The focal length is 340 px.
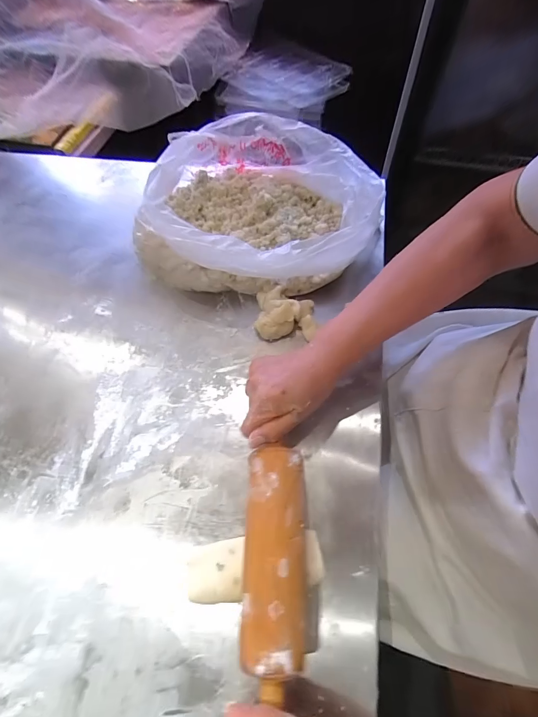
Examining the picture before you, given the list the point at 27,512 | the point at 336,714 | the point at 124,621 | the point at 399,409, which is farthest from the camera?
the point at 399,409

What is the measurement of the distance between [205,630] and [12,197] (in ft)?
2.630

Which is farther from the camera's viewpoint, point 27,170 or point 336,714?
point 27,170

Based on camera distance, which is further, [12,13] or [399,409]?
[12,13]

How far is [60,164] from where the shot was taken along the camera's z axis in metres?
0.684

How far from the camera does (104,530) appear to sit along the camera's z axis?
0.362 m

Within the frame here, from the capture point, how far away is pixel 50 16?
1040 millimetres

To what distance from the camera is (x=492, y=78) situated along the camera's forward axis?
69.9cm

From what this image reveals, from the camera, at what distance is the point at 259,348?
47.0cm

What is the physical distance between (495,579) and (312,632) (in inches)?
7.61

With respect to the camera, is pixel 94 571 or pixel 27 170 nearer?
pixel 94 571

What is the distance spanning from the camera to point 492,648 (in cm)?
35.2

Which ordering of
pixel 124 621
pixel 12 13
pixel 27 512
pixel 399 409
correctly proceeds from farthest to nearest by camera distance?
pixel 12 13 → pixel 399 409 → pixel 27 512 → pixel 124 621

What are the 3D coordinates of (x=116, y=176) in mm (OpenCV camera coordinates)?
(-299, -356, 671)

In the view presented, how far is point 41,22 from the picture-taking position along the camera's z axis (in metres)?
1.033

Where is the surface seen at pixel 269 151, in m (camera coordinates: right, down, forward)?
(0.001, -0.343, 0.568)

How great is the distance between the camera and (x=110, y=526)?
363 mm

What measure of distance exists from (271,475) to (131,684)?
0.719 ft

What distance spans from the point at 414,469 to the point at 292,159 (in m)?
0.508

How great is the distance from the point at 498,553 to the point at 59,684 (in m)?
0.426

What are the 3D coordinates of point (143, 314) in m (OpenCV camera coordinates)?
(-0.187, -0.065, 0.509)

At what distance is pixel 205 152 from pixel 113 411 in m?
0.432

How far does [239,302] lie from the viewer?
0.507 meters
